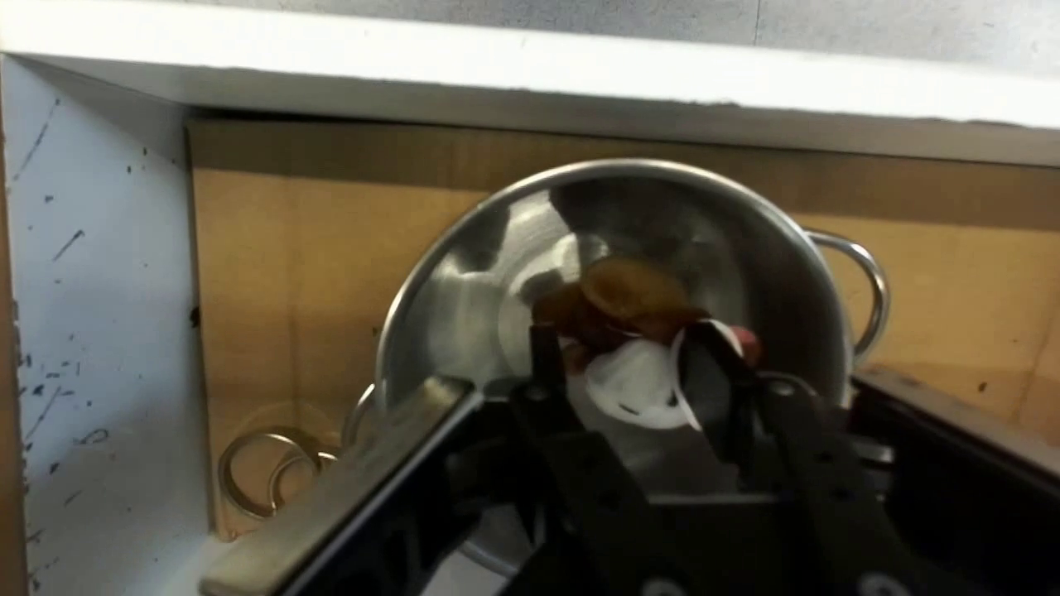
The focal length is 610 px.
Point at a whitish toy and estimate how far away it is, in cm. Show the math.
Location: (630, 385)
Edge pixels: (621, 347), (642, 425)
Size in pixels = √((642 − 621)² + (425 − 347)²) = 81 px
Physical size ≈ 2.3 cm
Depth = focal length × physical size ÷ size in pixels = 610 × 2.3 ÷ 81 = 17.3 cm
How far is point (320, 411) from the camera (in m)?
0.210
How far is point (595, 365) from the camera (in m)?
0.172
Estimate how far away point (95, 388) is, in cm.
15.4
